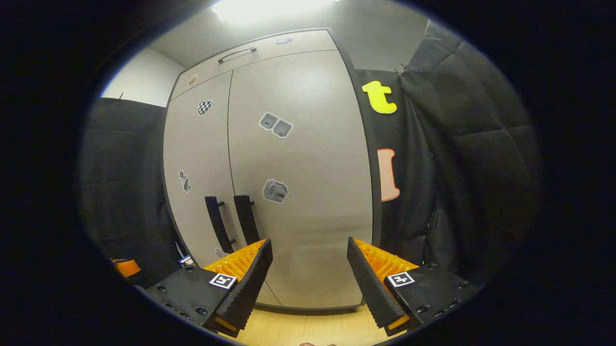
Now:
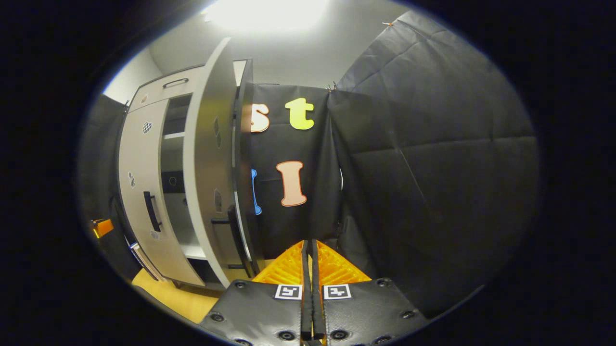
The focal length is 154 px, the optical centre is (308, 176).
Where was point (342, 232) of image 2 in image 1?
[432, 228]
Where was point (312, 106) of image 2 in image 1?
[389, 89]
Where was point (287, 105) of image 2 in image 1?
[363, 89]
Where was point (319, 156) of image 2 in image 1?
[408, 143]
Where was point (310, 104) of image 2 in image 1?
[386, 87]
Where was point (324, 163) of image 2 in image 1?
[415, 150]
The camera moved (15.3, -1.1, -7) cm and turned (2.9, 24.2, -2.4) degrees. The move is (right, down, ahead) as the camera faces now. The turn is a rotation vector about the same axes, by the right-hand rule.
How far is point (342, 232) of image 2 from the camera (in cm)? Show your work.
Same point in image 1: (432, 228)
Lens distortion: too large to triangulate
Depth by eye ≈ 87.9 cm
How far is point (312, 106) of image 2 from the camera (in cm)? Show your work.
Same point in image 1: (389, 89)
Lens distortion: too large to triangulate
Depth by eye ≈ 94.2 cm
